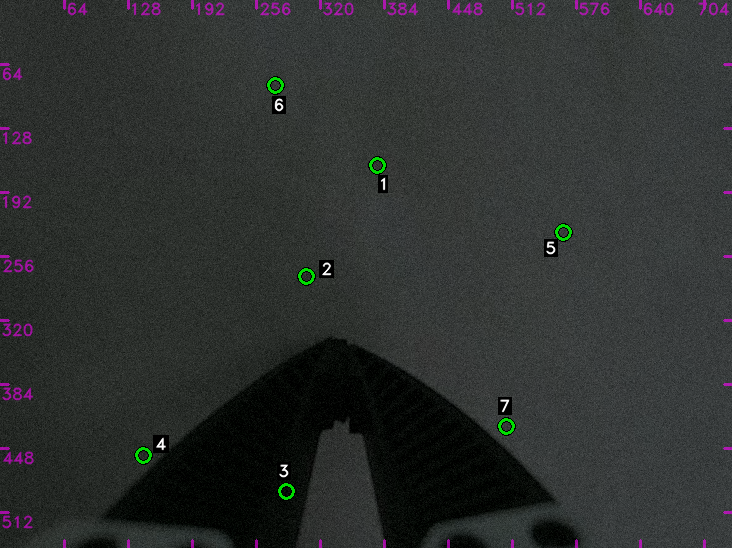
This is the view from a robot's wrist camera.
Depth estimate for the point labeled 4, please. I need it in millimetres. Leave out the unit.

134

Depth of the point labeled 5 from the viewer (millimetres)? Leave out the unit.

115

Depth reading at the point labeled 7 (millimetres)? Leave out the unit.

125

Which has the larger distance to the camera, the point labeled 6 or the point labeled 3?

point labeled 6

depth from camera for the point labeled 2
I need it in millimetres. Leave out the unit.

121

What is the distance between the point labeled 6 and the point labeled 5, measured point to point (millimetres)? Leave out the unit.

66

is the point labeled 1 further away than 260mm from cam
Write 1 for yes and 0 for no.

0

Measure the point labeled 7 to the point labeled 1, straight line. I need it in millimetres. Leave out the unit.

64

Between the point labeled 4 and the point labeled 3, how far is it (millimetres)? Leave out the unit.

63

